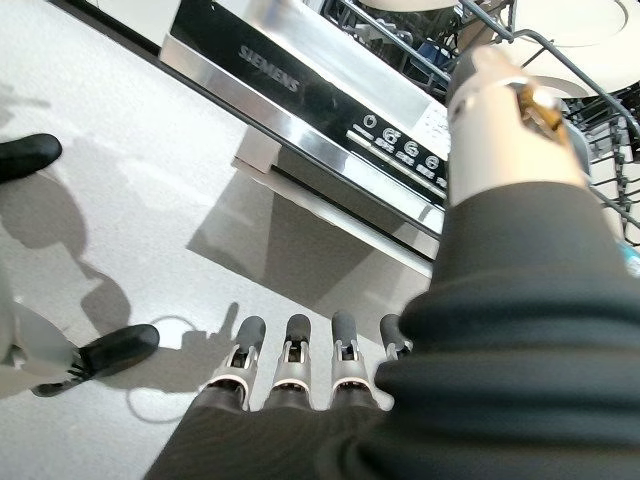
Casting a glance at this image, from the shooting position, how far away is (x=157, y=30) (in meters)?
0.619

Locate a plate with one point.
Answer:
(570, 20)
